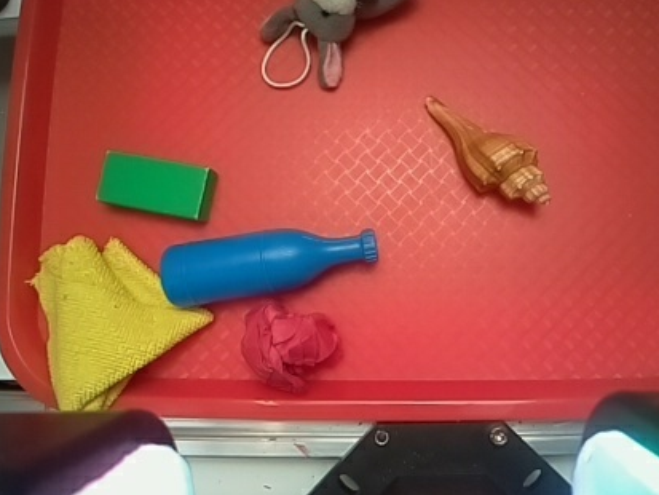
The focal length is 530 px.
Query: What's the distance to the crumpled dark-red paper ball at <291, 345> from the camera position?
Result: 0.281 metres
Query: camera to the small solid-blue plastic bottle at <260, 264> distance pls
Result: 0.295 metres
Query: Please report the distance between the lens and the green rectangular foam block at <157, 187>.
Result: 0.321 metres
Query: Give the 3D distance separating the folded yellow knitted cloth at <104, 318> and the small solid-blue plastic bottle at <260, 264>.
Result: 0.096 metres
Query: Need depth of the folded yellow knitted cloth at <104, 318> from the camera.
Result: 0.305 metres
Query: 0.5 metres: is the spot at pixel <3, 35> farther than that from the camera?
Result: No
